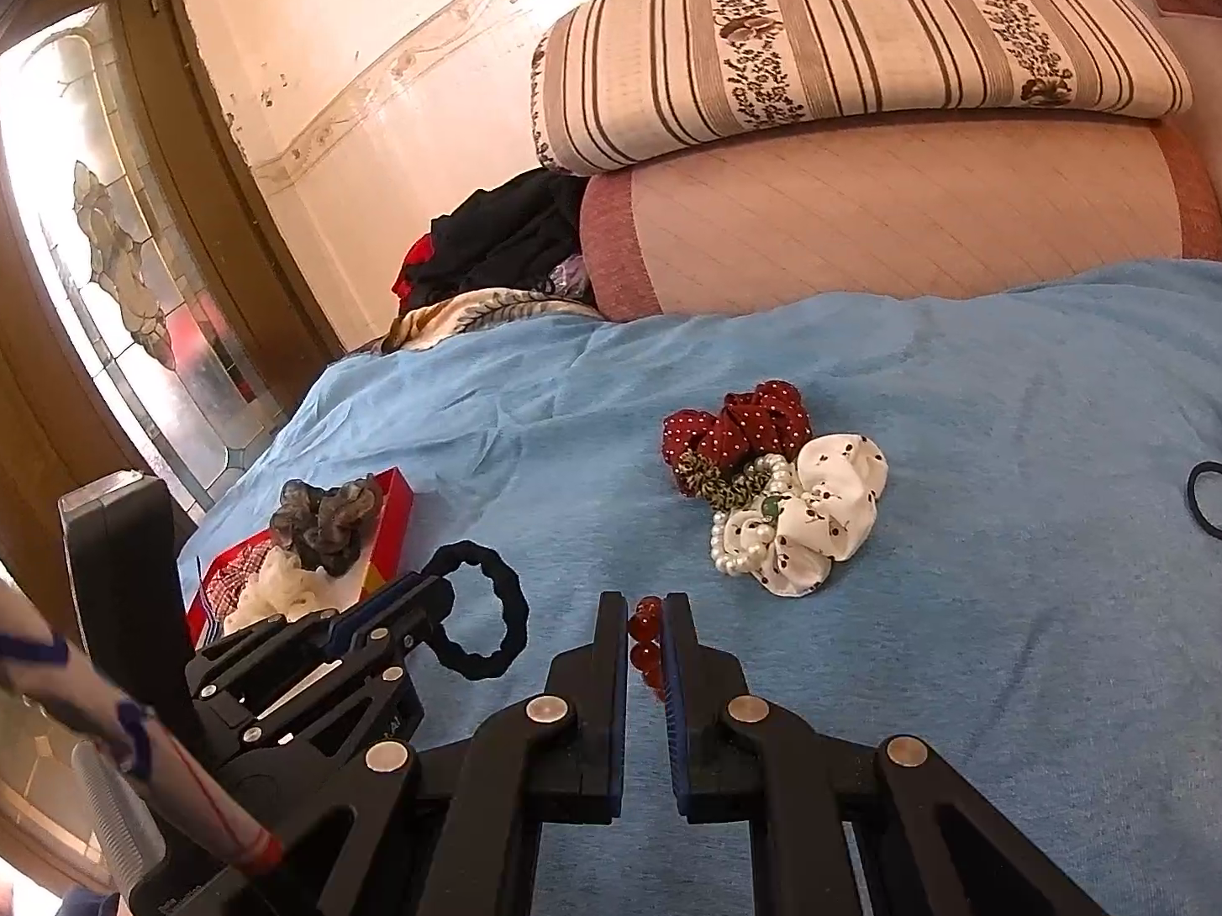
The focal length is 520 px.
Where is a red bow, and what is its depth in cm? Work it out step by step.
Location: (763, 422)
Opposite edges: (664, 458), (805, 411)
Span in pixels = √((805 − 664)² + (458 − 411)²) = 149 px
Real span ≈ 8.8 cm
Depth = focal length × real span ÷ span in pixels = 520 × 8.8 ÷ 149 = 30.7 cm
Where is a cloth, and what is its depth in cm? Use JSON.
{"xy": [507, 236], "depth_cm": 69.9}
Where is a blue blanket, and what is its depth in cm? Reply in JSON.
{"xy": [1057, 407], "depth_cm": 24.1}
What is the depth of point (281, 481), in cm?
57.6
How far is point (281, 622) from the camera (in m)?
0.171
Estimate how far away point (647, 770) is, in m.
0.188
